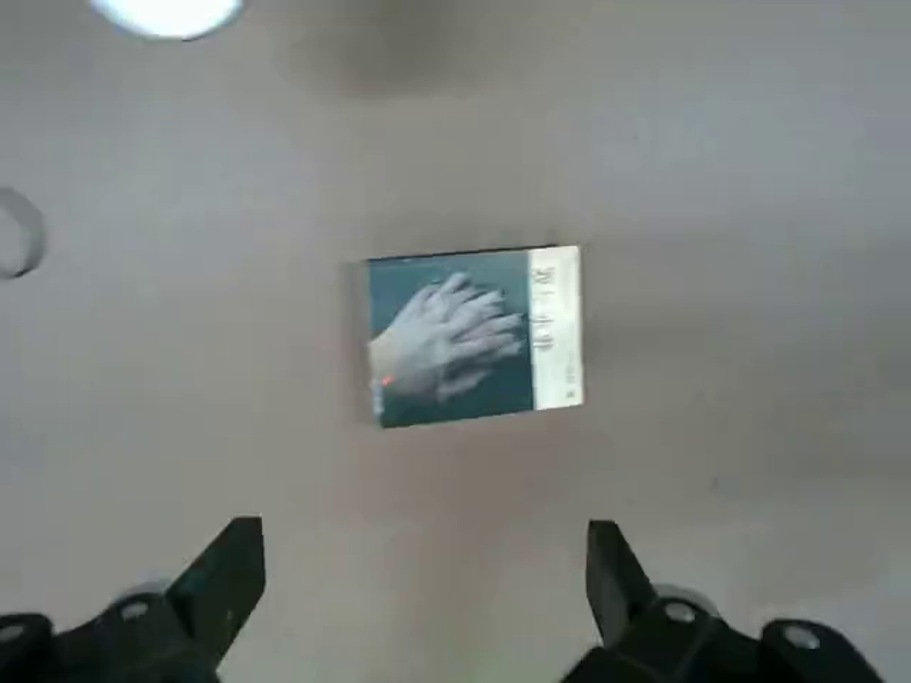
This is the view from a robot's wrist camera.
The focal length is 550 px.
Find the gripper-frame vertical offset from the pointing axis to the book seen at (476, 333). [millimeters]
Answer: up 17
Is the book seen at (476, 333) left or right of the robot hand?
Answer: right
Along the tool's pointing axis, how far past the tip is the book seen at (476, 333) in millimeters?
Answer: 385
